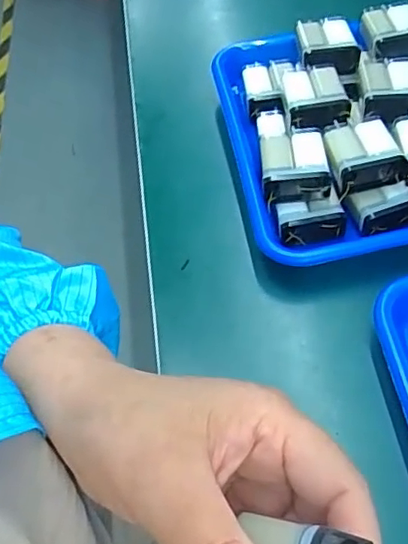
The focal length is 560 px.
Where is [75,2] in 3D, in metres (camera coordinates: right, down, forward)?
(-0.465, -1.004, 2.204)

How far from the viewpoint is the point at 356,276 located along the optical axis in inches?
15.52

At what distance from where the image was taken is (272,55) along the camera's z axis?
0.502 metres

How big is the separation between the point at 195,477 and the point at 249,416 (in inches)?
1.12

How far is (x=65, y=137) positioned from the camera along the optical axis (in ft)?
7.264

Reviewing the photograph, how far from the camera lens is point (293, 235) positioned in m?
0.395

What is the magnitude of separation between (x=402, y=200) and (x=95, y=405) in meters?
0.279

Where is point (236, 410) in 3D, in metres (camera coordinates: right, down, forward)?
(0.012, 0.050, 0.195)

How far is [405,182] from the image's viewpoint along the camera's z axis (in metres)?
0.395

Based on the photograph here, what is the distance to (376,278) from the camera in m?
0.394

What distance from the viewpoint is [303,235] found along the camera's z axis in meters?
0.396

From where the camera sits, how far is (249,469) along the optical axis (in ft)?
0.647

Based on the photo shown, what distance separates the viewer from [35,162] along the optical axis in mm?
2255

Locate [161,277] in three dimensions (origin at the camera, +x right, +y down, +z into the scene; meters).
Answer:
(-0.028, 0.005, 0.409)

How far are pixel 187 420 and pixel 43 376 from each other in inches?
2.91
